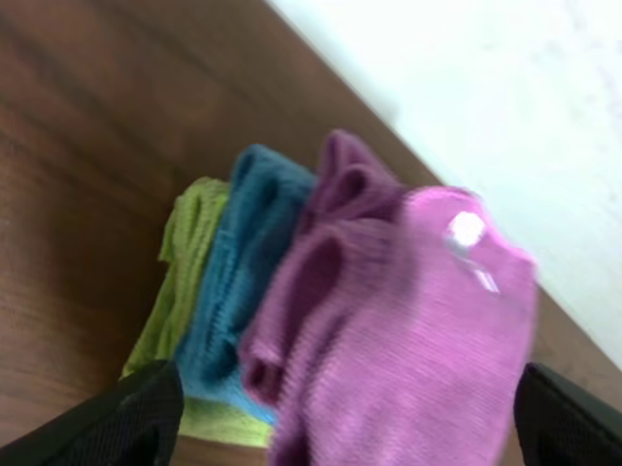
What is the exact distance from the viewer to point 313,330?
0.143 m

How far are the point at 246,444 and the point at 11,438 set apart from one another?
0.389ft

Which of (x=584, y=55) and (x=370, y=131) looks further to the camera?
(x=370, y=131)

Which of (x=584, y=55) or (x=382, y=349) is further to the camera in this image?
(x=584, y=55)

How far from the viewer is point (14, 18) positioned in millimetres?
194

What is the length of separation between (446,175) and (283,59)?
0.211 m

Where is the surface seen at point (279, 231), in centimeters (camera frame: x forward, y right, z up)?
(18.7, -1.3, 0.1)

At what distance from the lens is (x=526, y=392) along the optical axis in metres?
0.087

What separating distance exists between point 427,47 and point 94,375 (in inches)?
11.58

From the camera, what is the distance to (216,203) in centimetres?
19.4

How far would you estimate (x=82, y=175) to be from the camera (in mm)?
208

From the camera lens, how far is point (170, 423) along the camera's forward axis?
0.311 feet

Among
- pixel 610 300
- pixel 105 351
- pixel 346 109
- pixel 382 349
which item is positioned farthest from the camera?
pixel 610 300

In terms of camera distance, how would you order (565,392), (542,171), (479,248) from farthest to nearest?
(542,171) > (479,248) > (565,392)

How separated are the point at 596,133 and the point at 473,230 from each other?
22.6 centimetres

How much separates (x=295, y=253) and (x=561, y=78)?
0.260 metres

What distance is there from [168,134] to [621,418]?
228 millimetres

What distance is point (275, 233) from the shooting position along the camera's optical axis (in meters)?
0.187

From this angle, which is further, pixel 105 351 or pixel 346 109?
pixel 346 109

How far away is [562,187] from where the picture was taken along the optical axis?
39.5 cm

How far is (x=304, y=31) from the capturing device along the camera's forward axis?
295 millimetres

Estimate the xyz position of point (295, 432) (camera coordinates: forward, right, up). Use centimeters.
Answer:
(13.7, -0.5, -6.5)

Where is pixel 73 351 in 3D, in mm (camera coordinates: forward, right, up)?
(205, -110, -55)
